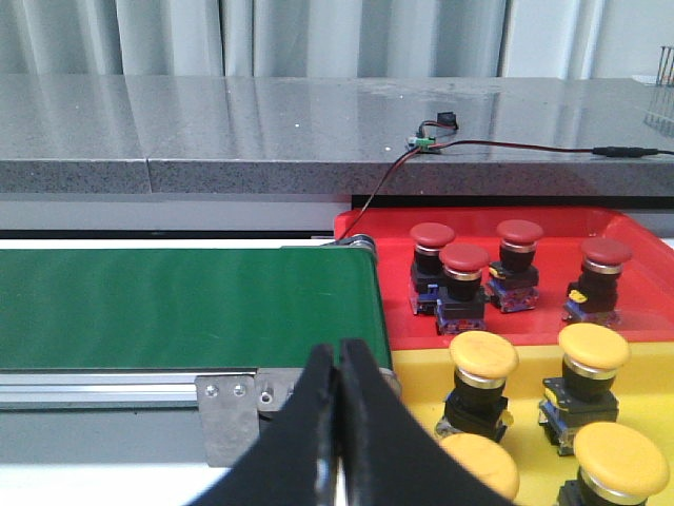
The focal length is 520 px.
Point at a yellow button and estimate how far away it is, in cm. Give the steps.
Location: (482, 353)
Edges: (451, 354), (516, 354)
Size in the image = 516 - 451 = 65 px
True size ≈ 3.6 cm
Depth = focal length * true size / size in the image = 520 * 3.6 / 65 = 28.8 cm
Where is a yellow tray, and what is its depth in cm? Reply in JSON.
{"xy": [642, 389], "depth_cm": 36.6}
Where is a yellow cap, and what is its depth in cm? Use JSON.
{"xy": [482, 458], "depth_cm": 22.7}
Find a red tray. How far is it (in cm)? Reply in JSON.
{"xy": [645, 306], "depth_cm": 47.0}
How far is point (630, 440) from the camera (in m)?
0.233
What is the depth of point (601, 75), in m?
1.131
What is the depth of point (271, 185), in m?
0.566
